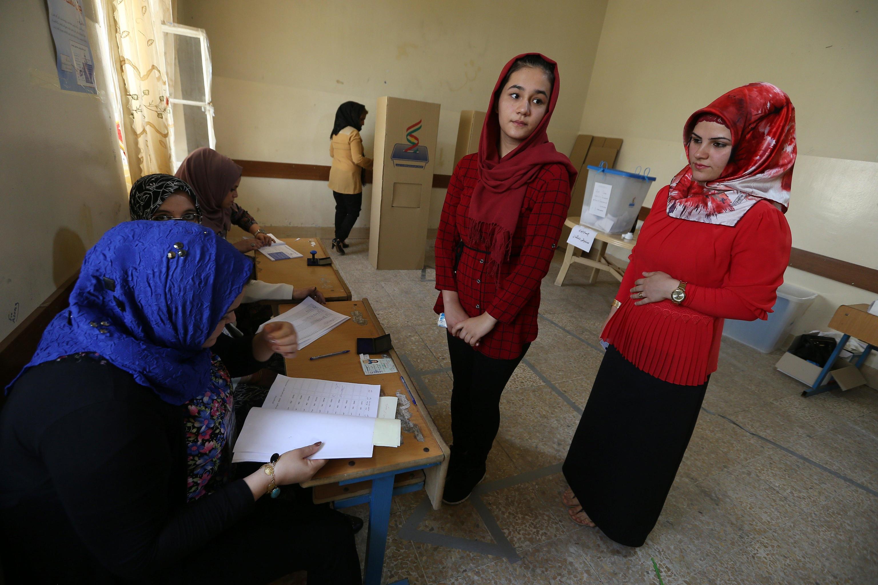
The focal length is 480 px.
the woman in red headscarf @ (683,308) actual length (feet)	4.9
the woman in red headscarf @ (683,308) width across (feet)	1.5
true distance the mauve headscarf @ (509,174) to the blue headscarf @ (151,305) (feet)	3.3
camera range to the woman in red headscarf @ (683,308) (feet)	5.0
